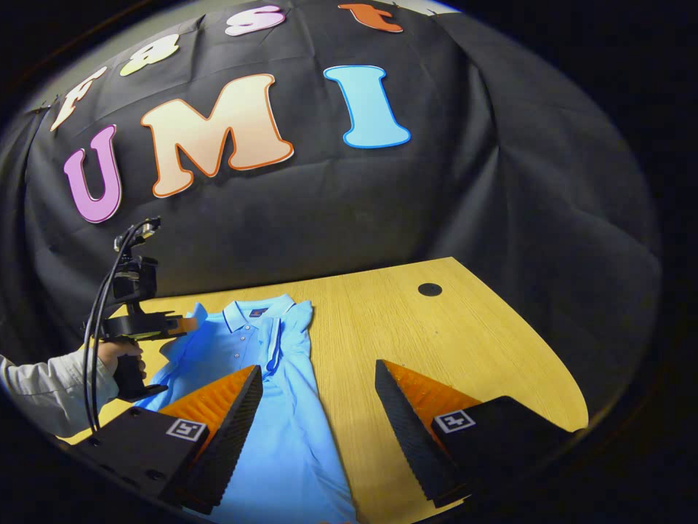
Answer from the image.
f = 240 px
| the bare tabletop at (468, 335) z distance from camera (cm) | 35 |
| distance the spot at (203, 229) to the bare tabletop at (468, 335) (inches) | 24 |
